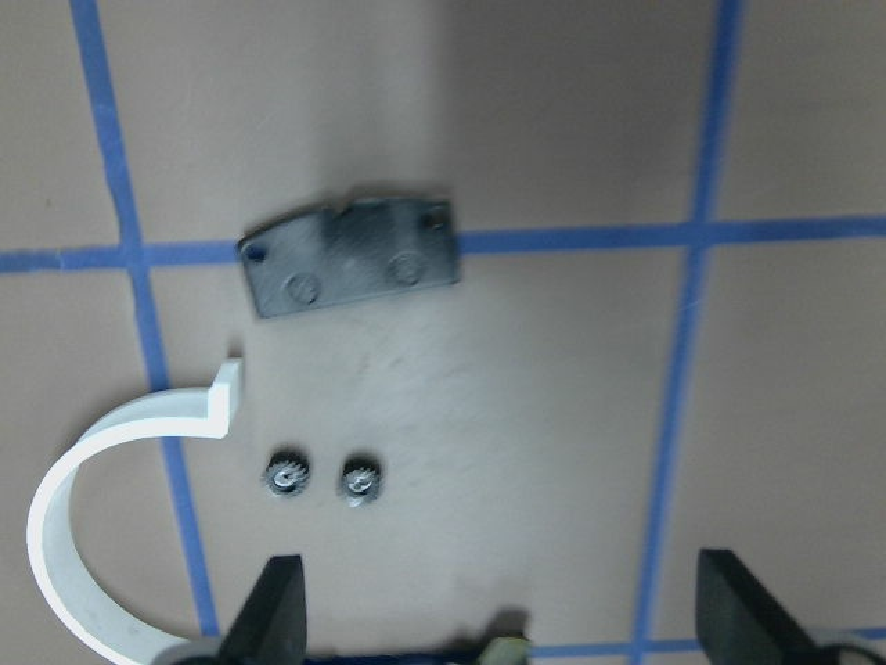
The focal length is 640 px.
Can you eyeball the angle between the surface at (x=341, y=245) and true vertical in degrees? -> roughly 87°
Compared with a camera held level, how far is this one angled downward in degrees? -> roughly 68°
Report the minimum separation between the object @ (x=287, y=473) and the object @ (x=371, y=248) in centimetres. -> roughly 7.6 cm
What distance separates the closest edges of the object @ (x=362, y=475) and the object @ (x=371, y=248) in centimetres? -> roughly 8.4 cm
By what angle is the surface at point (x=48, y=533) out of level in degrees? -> roughly 84°
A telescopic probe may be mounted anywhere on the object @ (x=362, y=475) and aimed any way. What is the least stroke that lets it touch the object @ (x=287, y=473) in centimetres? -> roughly 1.6 cm
